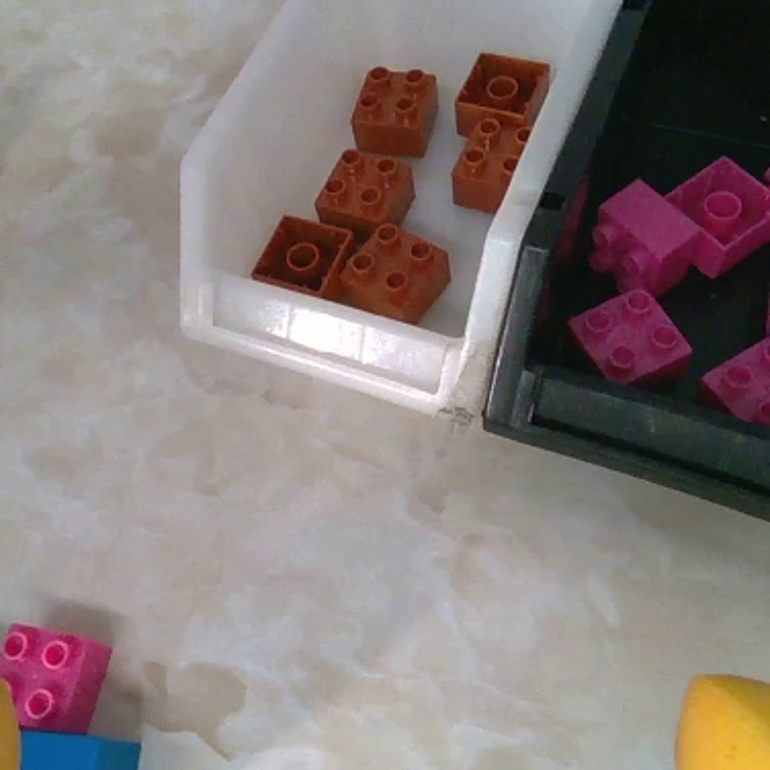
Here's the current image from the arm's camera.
Q: Taking the magenta brick at x=768, y=386 as the fixed target, in which direction, right or left, must the pink brick at x=54, y=672 travel within the frame?
A: Right
Q: Which direction, right or left, would a robot push the black bin at x=742, y=56 to get it to the pink brick at x=54, y=672?
A: Left
Q: Quick one: in the image, is the black bin at x=742, y=56 down or up from the pink brick at x=54, y=672?
A: Up
